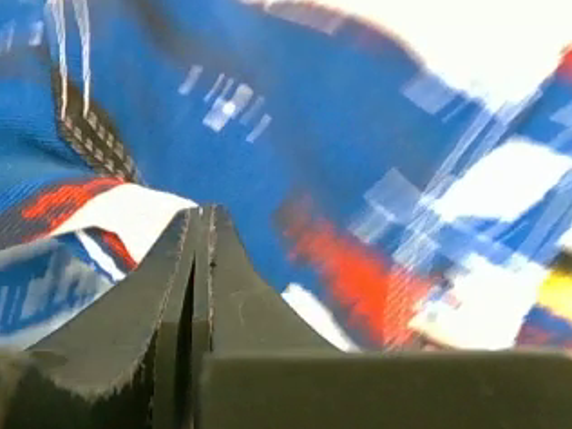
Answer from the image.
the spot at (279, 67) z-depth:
265mm
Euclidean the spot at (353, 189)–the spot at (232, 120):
52mm
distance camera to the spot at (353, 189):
269mm
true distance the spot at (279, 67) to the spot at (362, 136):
41mm
